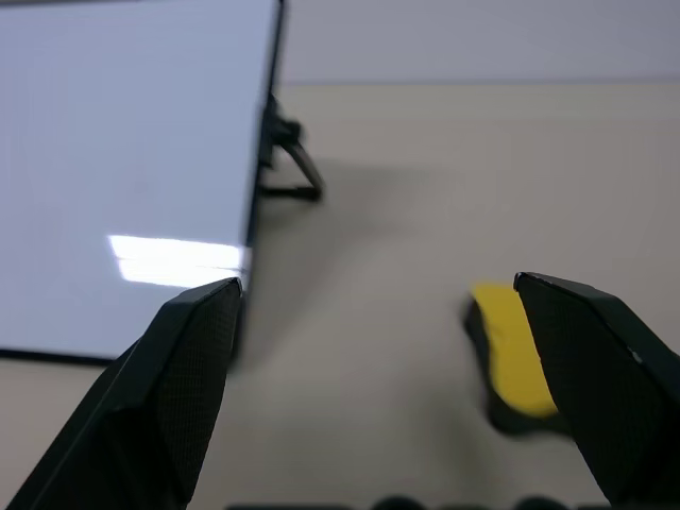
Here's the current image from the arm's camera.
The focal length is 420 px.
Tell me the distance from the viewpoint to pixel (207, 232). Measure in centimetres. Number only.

21.3

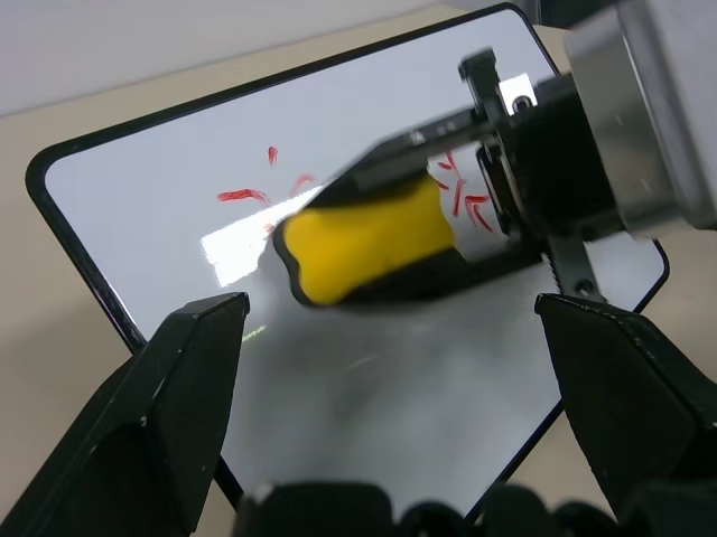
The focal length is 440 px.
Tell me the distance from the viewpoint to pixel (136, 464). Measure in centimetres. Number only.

6.0

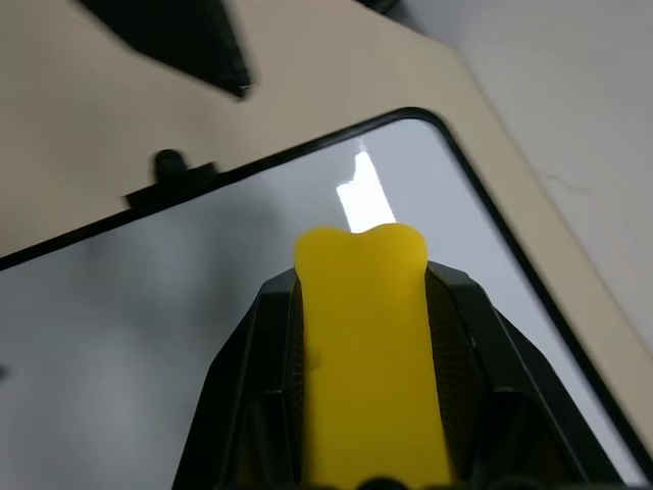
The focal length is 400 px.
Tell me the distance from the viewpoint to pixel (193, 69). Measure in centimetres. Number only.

9.3

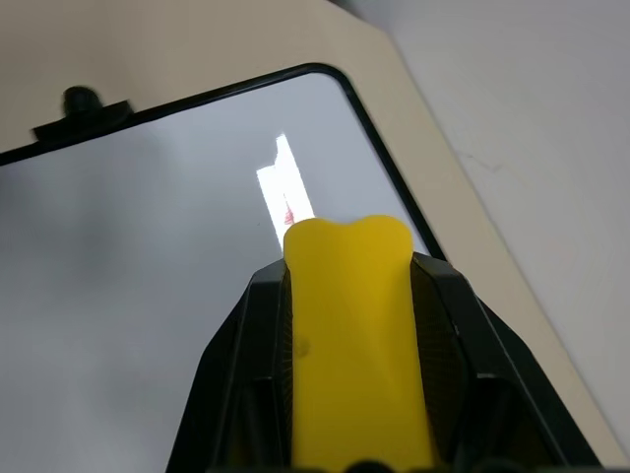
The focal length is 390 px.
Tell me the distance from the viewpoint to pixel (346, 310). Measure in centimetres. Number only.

8.6

